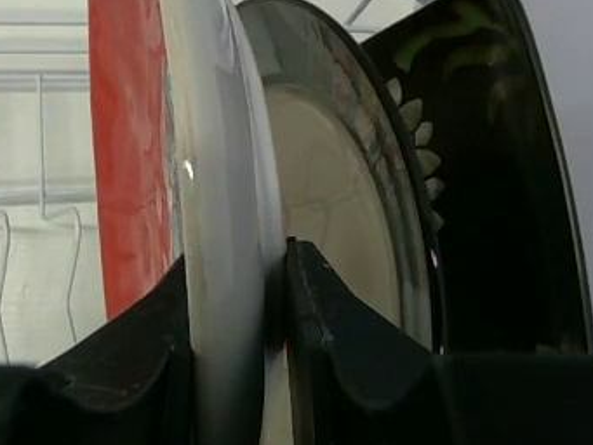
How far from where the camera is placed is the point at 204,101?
10.2cm

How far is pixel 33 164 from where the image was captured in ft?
1.171

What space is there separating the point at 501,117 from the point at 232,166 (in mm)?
159

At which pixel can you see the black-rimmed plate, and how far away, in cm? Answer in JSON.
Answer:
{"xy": [336, 178], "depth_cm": 23.3}

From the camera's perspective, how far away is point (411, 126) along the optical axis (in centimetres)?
29.3

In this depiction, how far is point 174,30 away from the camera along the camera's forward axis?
0.339 ft

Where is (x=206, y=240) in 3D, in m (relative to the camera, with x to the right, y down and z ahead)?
(-0.013, 0.003, 0.100)

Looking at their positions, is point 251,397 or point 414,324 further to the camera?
point 414,324

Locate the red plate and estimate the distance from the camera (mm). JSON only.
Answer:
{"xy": [133, 89], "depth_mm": 212}

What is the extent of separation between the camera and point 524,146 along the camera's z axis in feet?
0.749

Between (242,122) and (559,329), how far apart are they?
0.158 metres

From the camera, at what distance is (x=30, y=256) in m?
0.353

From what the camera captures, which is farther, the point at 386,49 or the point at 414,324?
the point at 386,49

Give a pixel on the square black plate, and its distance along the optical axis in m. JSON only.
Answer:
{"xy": [501, 160], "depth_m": 0.240}

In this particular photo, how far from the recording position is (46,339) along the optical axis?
352 millimetres

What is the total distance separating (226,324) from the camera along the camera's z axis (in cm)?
10.1

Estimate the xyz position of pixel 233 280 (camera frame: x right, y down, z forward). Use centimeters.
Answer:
(-0.9, 0.8, 10.2)

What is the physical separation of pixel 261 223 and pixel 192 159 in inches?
0.71

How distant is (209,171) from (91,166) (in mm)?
286

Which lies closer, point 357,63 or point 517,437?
point 517,437
